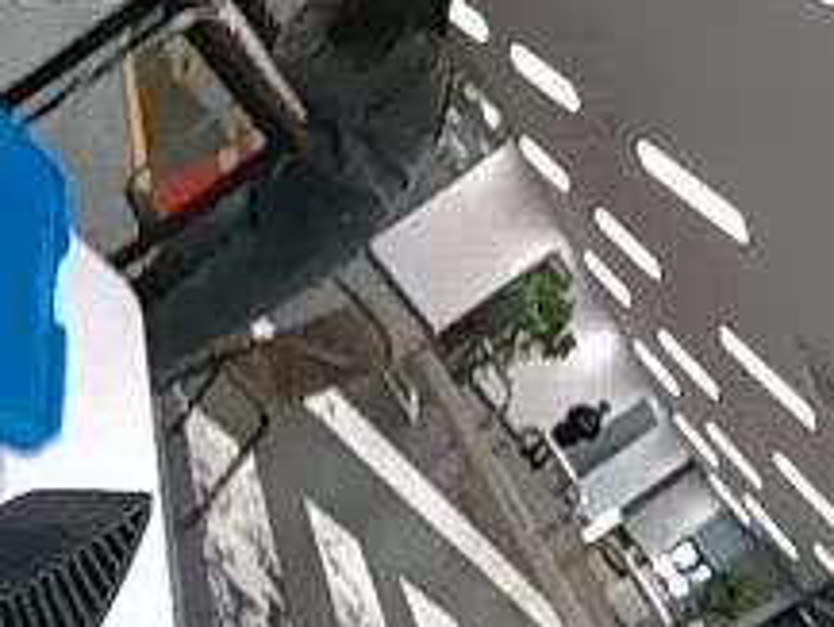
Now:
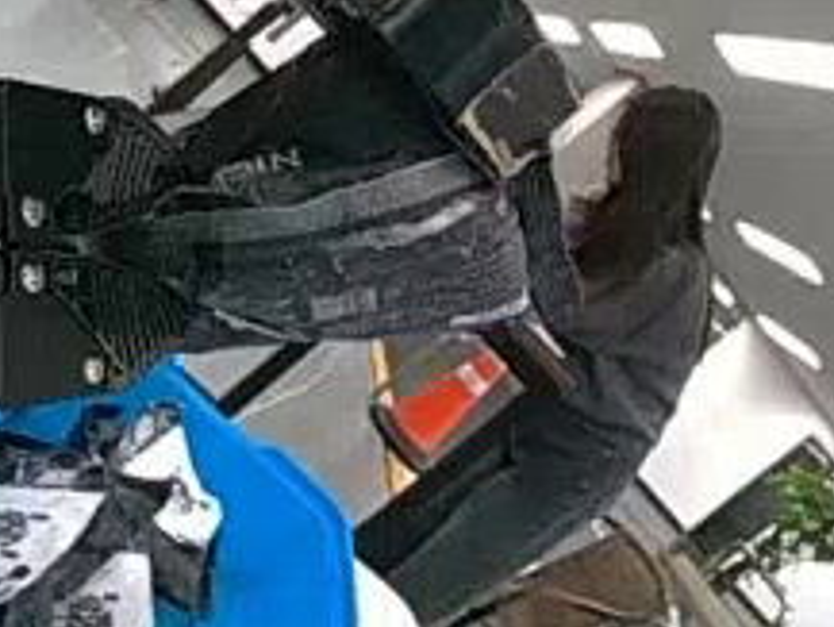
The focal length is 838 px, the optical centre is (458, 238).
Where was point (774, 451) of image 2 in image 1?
[521, 264]
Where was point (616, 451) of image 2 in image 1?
[353, 218]
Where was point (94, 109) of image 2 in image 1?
out of view
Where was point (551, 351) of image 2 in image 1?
[295, 113]
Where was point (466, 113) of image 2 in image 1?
out of view
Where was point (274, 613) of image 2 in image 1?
out of view
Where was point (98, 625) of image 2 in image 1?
out of view
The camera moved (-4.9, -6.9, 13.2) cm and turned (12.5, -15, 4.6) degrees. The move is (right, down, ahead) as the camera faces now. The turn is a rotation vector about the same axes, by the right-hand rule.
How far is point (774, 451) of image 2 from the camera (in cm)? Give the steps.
Match in image 1: (521, 264)
Lens distortion: small
Without the rotation = (521, 264) rotated by (-12.5, 15, -4.6) degrees = (768, 444)
Shift in y = 444 - 451 = -7 px, too small to triangulate
Depth ≈ 819.5 cm
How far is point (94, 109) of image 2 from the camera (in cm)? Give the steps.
Match in image 1: out of view, so can't triangulate
Depth ≈ 15.8 cm
